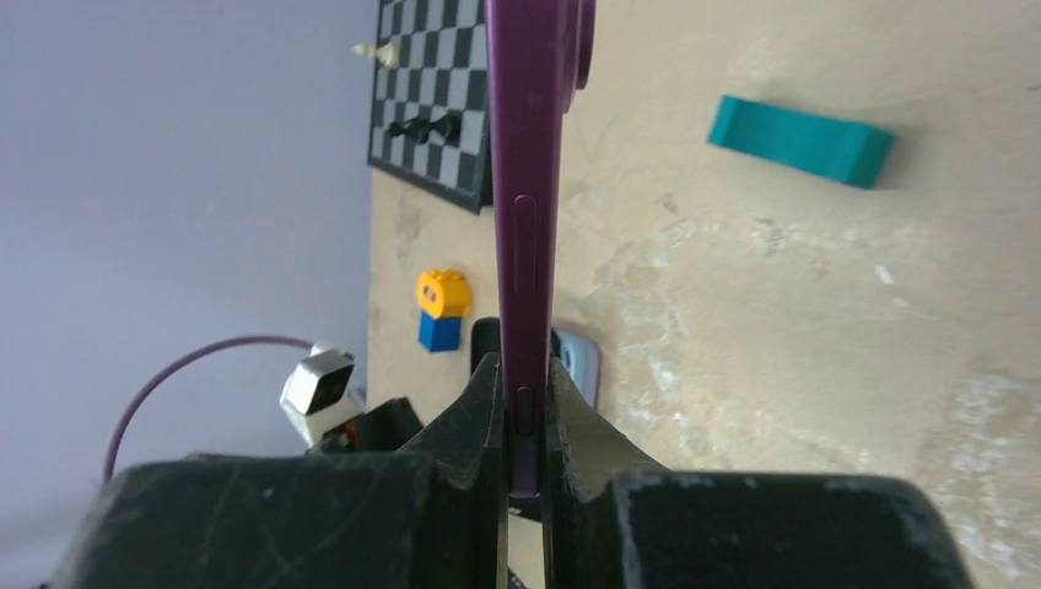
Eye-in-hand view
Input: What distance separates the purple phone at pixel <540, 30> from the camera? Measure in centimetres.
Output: 5.7 cm.
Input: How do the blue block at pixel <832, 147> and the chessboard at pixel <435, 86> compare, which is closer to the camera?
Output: The blue block.
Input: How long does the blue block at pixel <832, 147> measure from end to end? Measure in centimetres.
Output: 7.6 cm.
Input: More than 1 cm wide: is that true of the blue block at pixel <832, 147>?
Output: Yes.
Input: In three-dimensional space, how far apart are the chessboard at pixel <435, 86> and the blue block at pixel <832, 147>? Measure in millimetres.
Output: 406 mm.
